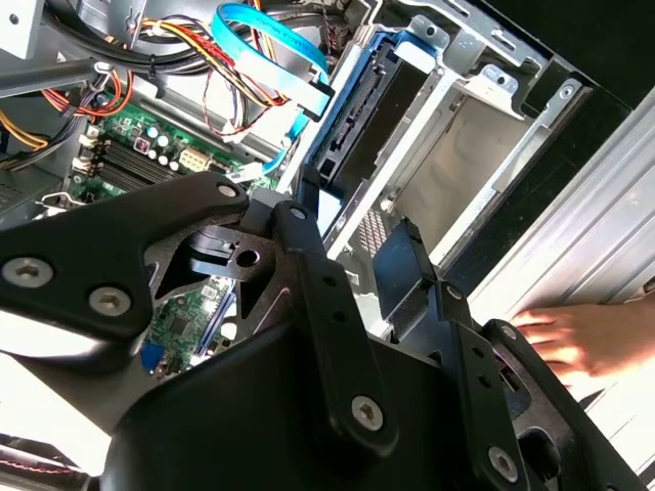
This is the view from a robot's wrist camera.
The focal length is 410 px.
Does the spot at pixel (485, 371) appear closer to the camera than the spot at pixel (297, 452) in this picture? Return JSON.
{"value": false}
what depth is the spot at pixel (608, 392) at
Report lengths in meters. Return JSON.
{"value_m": 0.480}
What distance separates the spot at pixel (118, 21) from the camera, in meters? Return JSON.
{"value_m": 0.243}
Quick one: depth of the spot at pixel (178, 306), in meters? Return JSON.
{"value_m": 0.394}
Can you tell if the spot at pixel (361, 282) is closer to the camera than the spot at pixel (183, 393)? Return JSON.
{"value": false}
